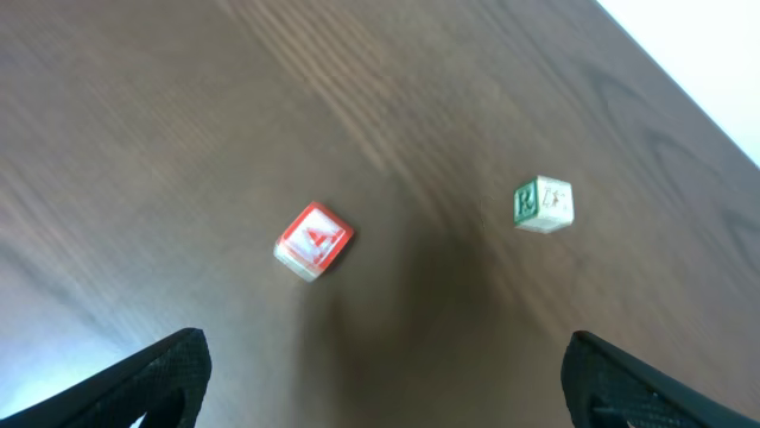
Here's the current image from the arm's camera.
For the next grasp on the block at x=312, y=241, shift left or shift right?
Measured against the claw, the block at x=312, y=241 lies left.
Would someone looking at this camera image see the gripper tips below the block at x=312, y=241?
Yes.
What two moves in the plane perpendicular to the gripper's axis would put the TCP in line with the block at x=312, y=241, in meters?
To line the gripper up with the block at x=312, y=241 in its own frame, it should move 0.039 m left and 0.036 m down.
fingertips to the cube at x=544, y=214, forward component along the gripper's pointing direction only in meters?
The cube at x=544, y=214 lies ahead of the gripper tips, along the gripper axis, by 0.178 m.
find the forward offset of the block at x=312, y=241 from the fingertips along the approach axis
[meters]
Ignoring sideways offset, the block at x=312, y=241 is ahead of the fingertips along the approach axis by 0.117 m.
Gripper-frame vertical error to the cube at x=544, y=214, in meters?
For the arm to point straight at the cube at x=544, y=214, its up/down shift in gripper coordinates is 0.049 m down.
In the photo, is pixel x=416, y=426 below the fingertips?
Yes.
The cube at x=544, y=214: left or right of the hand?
In this image, the cube at x=544, y=214 sits on the gripper's right.
